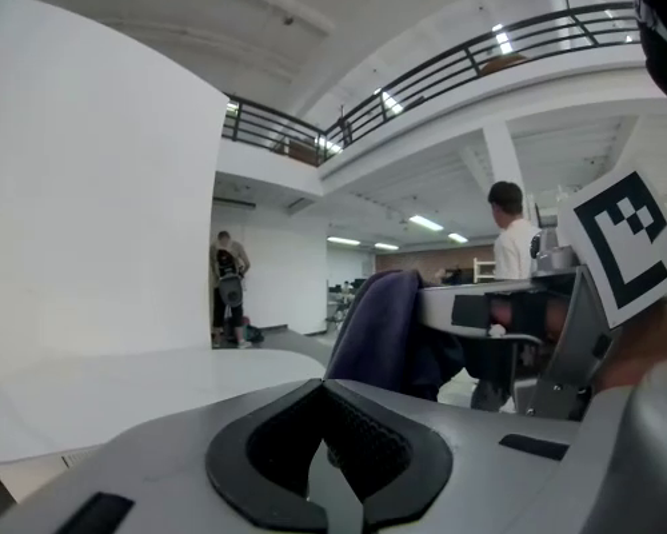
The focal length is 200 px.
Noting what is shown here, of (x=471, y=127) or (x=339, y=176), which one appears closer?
(x=471, y=127)

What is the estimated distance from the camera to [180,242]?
2.326ft

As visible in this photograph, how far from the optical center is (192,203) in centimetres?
74.7

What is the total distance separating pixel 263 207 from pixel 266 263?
115.4cm

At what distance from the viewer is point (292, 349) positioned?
3.033 meters

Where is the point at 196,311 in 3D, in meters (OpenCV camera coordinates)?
(-0.590, 0.189, 0.745)

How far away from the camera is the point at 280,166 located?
9.182 ft

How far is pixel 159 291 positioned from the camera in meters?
0.639

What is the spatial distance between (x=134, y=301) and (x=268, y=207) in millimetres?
3719

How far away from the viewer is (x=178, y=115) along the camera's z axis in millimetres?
662

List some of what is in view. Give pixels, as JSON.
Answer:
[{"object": "cloth", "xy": [386, 337]}, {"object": "tabletop", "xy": [114, 397]}]

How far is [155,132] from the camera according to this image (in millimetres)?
600

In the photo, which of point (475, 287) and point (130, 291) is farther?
point (130, 291)

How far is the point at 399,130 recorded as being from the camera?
2.096 meters

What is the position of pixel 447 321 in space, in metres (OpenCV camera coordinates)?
(0.075, 0.034, 0.120)

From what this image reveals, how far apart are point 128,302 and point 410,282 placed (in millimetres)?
941

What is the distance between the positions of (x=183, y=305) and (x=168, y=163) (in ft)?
2.029

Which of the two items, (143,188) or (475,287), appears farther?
(143,188)
